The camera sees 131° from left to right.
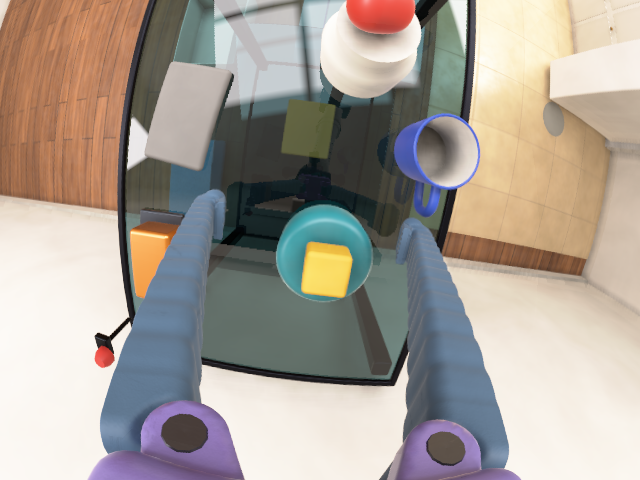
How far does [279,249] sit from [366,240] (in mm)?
96

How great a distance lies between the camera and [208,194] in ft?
0.88

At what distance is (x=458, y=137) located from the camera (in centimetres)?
26.9

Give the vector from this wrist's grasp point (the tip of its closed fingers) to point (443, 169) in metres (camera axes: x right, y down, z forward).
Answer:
(0.159, -0.069, 0.010)

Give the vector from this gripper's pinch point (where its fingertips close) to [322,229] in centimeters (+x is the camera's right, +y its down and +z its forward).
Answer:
(1.1, 0.7, -1.0)

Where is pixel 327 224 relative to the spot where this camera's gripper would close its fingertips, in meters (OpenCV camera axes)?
(0.016, 0.002, -0.011)

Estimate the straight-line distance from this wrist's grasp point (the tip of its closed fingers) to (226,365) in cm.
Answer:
28.0

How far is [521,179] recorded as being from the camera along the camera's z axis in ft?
3.81

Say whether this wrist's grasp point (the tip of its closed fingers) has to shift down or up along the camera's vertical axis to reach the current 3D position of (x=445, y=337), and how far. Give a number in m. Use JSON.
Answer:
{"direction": "down", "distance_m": 0.054}

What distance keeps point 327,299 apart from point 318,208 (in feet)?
0.34

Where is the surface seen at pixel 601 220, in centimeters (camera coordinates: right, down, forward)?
(192.3, -13.3, 120.7)

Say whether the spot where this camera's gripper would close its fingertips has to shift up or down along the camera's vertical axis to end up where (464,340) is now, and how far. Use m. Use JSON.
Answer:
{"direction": "down", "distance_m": 0.056}

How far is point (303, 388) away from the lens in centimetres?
43.3

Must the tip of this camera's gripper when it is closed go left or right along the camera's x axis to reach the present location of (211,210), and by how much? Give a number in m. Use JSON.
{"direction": "left", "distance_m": 0.088}

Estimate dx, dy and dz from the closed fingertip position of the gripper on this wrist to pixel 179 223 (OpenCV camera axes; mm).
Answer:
(-173, -3, 26)

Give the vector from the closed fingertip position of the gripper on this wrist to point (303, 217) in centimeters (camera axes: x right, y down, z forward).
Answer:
(-1.0, -0.6, -0.6)

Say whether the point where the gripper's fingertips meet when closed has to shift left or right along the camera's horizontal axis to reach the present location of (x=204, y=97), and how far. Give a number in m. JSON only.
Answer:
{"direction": "left", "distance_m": 0.129}

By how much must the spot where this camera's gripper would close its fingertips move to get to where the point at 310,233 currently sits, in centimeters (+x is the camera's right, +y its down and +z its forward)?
(-0.2, 1.1, -0.9)

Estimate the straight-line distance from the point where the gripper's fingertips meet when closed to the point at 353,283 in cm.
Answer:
8.2

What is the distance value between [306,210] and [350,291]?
10.6 centimetres
